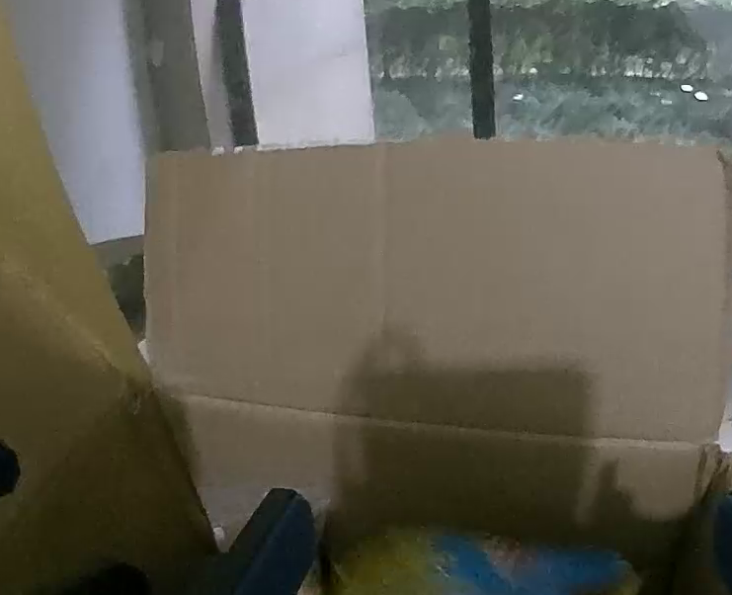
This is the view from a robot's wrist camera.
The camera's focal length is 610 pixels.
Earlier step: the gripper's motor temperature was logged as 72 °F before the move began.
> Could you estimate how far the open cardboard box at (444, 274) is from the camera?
About 233 millimeters
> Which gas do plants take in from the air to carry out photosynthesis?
Plants take in carbon dioxide for photosynthesis.
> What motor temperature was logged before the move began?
The logged motor temperature was 72 °F.
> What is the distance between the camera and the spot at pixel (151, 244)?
About 290 millimeters
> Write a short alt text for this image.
A gripper's shadow falls on the cardboard flap of an open box.
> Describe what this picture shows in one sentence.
A close view of a brown cardboard box flap with a dark shadow across it, with dark gripper parts and a blurry yellow and blue item at the bottom and a window-like area with greenery behind.
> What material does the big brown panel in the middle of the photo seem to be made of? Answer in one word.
Cardboard
